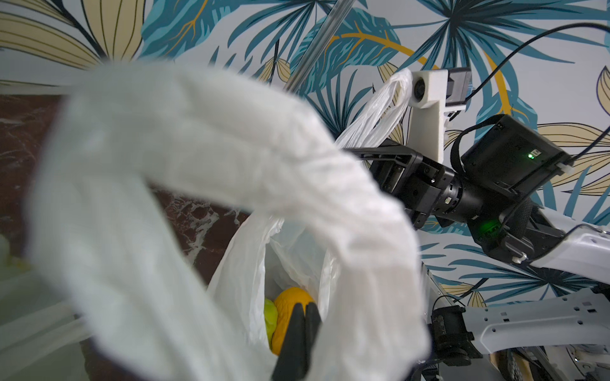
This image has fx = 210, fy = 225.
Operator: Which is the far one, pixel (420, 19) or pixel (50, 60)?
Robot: pixel (420, 19)
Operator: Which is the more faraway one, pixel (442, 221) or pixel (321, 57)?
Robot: pixel (321, 57)
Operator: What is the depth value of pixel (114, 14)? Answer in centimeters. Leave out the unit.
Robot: 33.1
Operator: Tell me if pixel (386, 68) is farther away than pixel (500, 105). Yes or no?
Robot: yes
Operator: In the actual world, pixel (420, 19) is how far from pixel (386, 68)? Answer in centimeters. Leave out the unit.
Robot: 12.7
